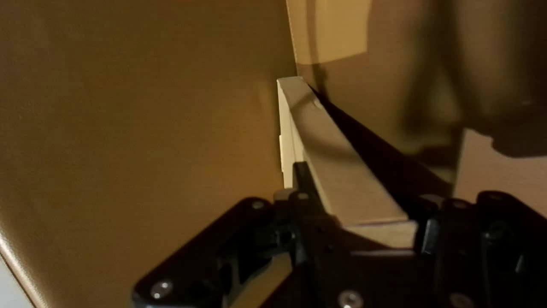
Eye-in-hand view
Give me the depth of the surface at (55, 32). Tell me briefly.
19.5 centimeters, roughly.
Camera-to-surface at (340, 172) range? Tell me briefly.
Around 14.7 centimeters.
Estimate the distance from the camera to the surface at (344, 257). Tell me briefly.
Looks like 8.5 centimeters.
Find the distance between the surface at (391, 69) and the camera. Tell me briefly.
Somewhere near 22.2 centimeters.
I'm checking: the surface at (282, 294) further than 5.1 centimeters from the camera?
Yes
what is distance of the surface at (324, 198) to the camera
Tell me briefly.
Somewhere near 13.0 centimeters.
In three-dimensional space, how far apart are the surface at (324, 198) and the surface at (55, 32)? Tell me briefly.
Roughly 19.5 centimeters.
